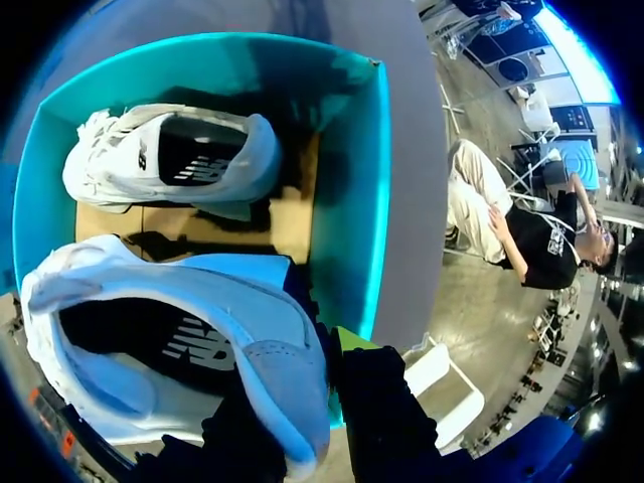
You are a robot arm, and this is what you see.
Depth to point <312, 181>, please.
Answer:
242mm or so.
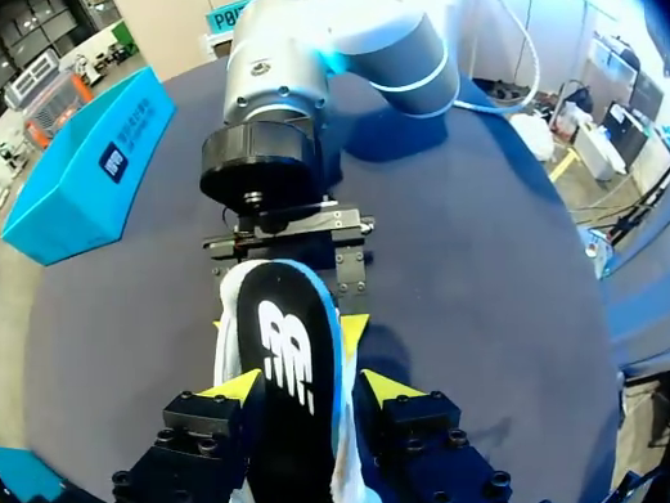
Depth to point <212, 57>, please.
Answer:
1188mm or so.
